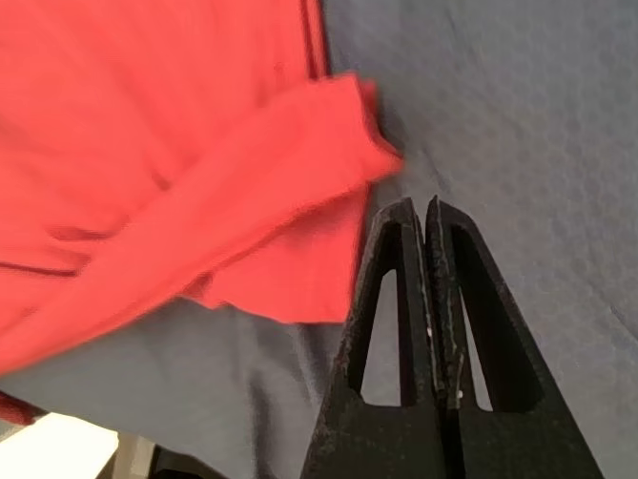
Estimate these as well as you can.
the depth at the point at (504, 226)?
24.2 cm.
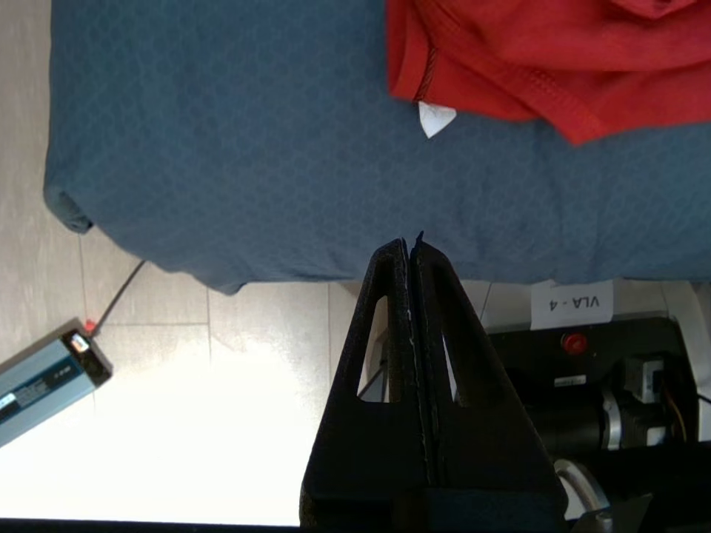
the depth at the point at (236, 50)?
20.2 cm.
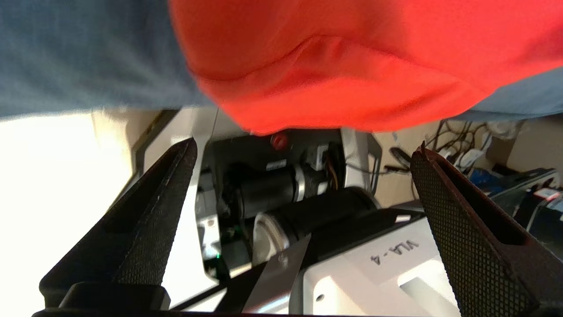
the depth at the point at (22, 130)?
52.7 cm.
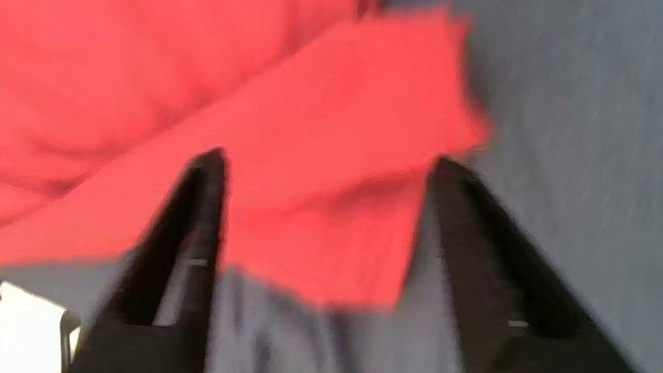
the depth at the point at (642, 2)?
16.6 cm.
